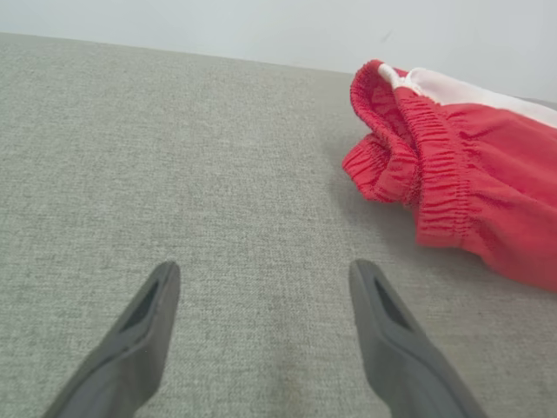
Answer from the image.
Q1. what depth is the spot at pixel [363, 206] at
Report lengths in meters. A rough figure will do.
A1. Maybe 0.22 meters.

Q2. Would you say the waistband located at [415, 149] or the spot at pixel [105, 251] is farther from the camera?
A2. That would be the waistband located at [415, 149].

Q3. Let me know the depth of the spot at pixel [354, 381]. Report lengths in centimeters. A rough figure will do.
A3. Around 15 centimeters.

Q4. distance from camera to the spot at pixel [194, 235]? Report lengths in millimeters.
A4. The camera is 187 millimeters from the spot at pixel [194, 235].

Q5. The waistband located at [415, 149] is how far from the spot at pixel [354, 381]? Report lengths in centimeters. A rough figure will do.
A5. Looks like 11 centimeters.

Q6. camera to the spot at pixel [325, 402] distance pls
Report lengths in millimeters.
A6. Around 140 millimeters.

